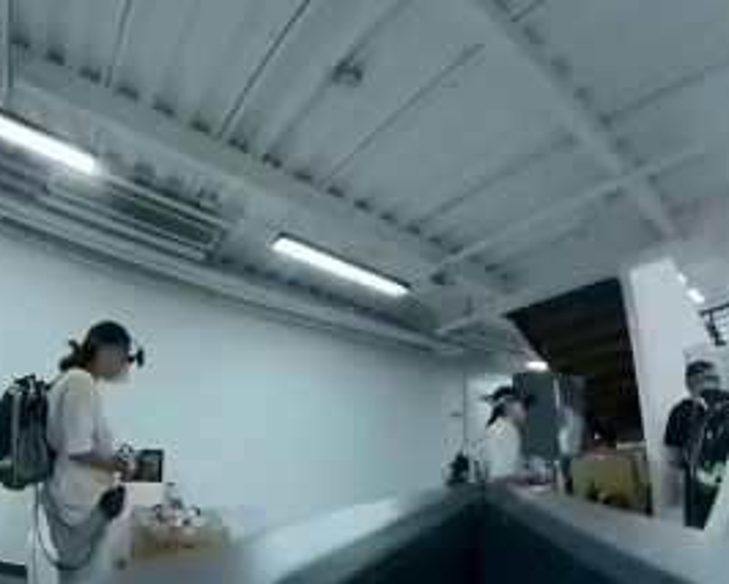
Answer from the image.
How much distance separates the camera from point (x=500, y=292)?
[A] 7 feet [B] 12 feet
B
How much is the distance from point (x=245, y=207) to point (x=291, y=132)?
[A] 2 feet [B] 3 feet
B
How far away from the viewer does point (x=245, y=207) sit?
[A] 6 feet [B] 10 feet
B
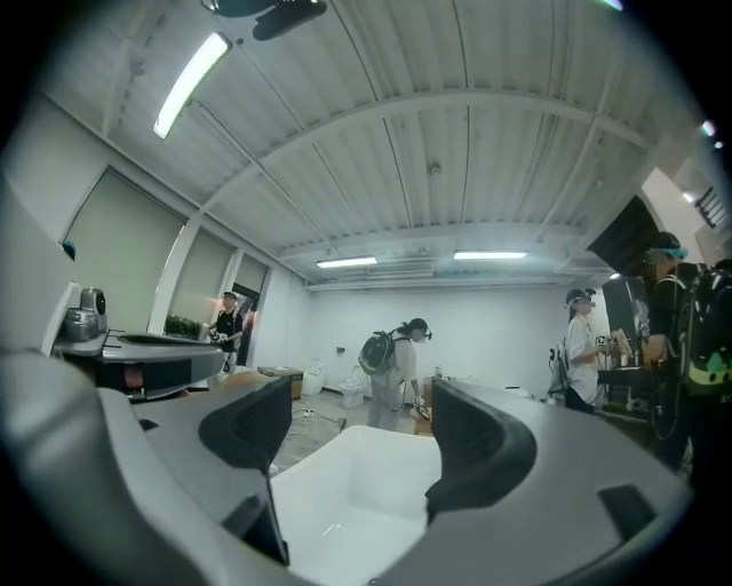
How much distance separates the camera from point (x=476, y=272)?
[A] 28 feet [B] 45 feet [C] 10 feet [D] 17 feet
C
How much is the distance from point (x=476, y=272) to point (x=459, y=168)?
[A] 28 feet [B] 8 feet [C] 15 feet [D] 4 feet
B
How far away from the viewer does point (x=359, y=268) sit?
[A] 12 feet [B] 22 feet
A
